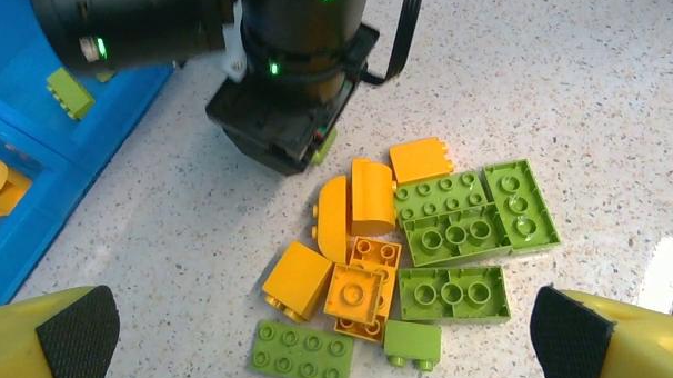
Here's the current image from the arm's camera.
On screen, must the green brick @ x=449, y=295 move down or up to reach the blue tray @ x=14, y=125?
up
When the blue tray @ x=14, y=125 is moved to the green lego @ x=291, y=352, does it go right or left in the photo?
right
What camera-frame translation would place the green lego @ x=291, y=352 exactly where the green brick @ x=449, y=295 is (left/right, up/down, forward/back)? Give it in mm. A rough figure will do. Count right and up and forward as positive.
[99, 39, -7]
